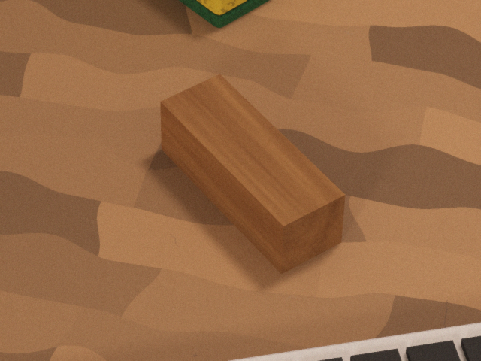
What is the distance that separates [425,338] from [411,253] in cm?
5.3

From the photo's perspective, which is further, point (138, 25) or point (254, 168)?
point (138, 25)

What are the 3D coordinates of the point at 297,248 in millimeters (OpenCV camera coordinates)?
(20, 24, 606)

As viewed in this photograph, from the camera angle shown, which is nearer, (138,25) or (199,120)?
(199,120)

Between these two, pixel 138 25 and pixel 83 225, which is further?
pixel 138 25

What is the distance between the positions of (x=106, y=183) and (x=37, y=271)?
0.05 meters

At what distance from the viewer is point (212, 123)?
2.061ft

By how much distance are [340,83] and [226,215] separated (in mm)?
87

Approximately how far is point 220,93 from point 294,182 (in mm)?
54

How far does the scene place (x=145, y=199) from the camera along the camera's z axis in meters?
0.64

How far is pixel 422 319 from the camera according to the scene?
1.956 ft

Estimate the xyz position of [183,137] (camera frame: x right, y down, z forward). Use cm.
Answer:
(-2.1, -1.6, 63.2)

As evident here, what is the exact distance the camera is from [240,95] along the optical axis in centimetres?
63.9

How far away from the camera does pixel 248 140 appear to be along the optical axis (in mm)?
622

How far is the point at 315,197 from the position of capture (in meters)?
0.60

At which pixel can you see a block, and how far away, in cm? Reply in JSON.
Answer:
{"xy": [252, 173], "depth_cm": 61.0}

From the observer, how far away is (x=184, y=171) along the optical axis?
64.4 centimetres

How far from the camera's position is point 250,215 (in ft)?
2.00
